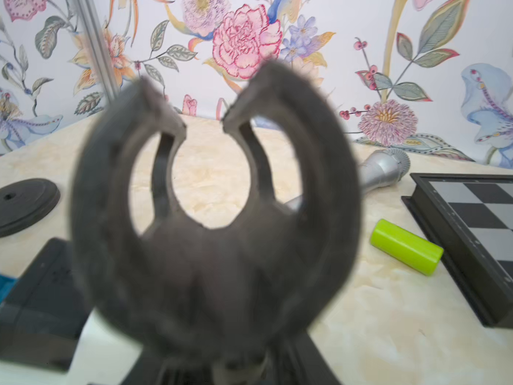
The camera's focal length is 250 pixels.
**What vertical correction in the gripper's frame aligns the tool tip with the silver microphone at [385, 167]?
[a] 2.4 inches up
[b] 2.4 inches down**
[b]

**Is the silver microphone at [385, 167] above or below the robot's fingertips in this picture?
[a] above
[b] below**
[a]

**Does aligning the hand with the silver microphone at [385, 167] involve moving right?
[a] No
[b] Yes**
[b]

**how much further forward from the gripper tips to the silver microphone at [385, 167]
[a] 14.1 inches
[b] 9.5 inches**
[b]

